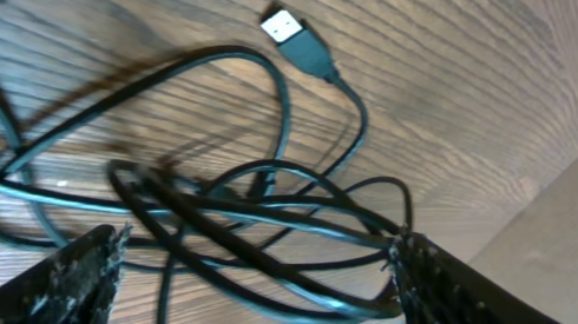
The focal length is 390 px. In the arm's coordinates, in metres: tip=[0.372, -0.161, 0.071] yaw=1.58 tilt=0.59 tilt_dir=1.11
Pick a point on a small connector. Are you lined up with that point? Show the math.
Small connector: pixel (302, 47)
Spot straight below the gripper: (156, 83)
Gap right in the picture ≈ 0.061 m
Gap up in the picture ≈ 0.001 m
Picture right, in the arm's axes = (cos(yaw), sin(yaw)) = (cos(1.58), sin(1.58)) = (-0.009, 1.000)
Picture up, in the arm's axes = (-sin(yaw), cos(yaw)) = (-1.000, -0.009)
Move = gap right × picture right + gap up × picture up = 0.061 × (-0.009, 1.000) + 0.001 × (-1.000, -0.009) = (-0.002, 0.061) m
Goal = tip + move = (0.372, -0.161) + (-0.002, 0.061) = (0.370, -0.100) m
Length of the move = √((-0.002)² + 0.061²) = 0.061 m
Lined up (within 0.02 m)? 0.061 ≥ 0.02, so no
